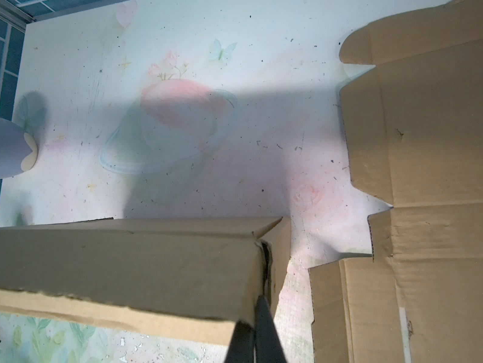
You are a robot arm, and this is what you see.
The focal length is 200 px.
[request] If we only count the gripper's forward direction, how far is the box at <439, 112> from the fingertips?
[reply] The along-axis distance from the fingertips to the box at <439, 112> works out to 0.173 m.
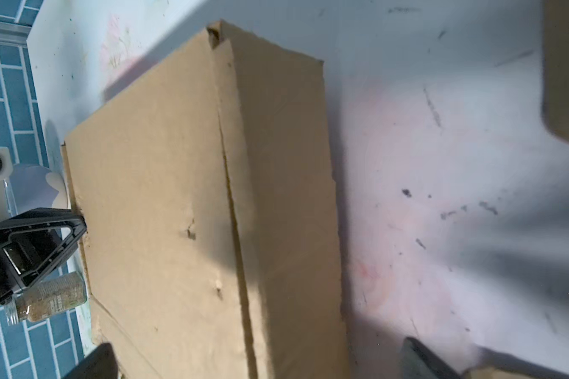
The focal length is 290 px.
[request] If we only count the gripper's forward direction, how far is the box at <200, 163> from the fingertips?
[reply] The along-axis distance from the fingertips to the box at <200, 163> works out to 0.031 m.
